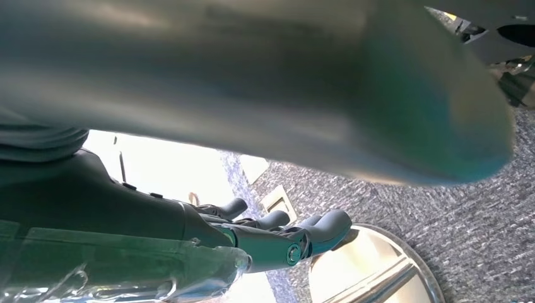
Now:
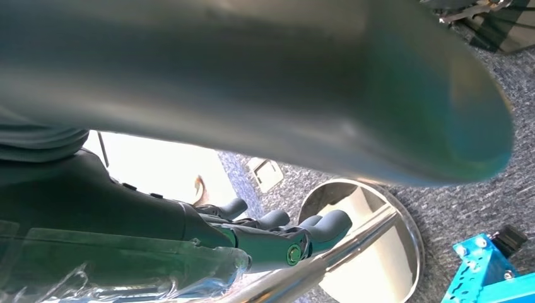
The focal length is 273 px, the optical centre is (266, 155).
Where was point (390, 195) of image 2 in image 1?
[408, 247]
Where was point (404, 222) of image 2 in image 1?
[423, 277]
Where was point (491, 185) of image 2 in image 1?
[521, 245]
